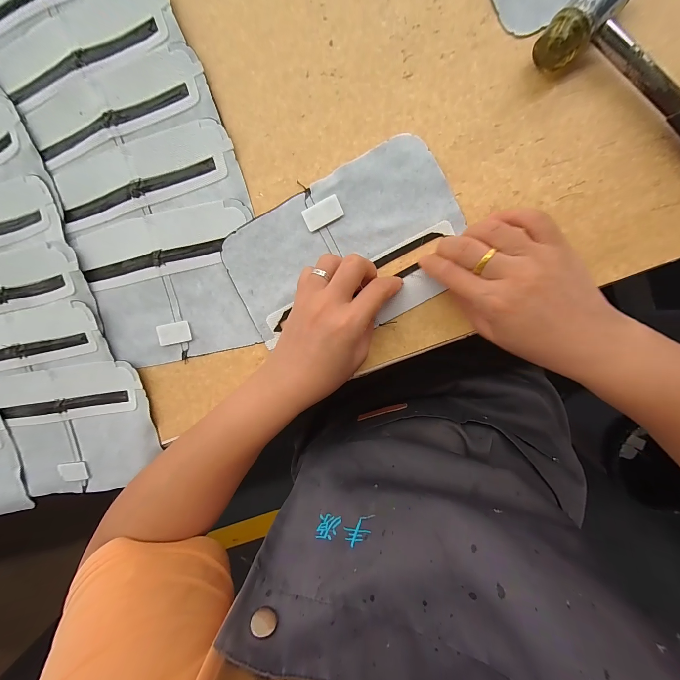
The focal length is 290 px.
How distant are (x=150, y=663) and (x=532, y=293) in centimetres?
30.1

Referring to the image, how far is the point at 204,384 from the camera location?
0.280 meters

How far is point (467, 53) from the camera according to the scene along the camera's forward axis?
0.226 m

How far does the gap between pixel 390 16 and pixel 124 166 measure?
25.1cm

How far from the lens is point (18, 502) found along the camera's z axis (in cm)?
30.2

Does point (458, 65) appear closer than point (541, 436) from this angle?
Yes

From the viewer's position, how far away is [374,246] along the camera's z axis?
24.7cm

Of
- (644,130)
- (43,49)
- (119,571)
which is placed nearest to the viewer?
(119,571)

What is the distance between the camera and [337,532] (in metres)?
0.200

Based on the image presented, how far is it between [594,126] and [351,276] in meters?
0.220

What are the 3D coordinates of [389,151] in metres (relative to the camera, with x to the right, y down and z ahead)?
(0.041, -0.155, 0.239)

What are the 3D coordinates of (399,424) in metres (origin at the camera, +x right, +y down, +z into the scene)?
(0.071, 0.101, 0.348)

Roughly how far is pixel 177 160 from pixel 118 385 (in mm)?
214

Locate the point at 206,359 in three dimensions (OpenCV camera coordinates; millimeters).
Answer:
(-126, 18, 275)

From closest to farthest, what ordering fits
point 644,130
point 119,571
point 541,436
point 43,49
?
point 119,571, point 644,130, point 43,49, point 541,436

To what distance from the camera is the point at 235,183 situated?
252 mm

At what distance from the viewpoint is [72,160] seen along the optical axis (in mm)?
264

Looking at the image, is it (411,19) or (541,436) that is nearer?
(411,19)

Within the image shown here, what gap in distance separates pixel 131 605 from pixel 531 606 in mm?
233

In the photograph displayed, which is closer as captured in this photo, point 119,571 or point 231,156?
point 119,571

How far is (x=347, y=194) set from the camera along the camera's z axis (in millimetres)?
244

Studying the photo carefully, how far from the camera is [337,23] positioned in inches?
9.16

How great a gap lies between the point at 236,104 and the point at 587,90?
0.276 metres
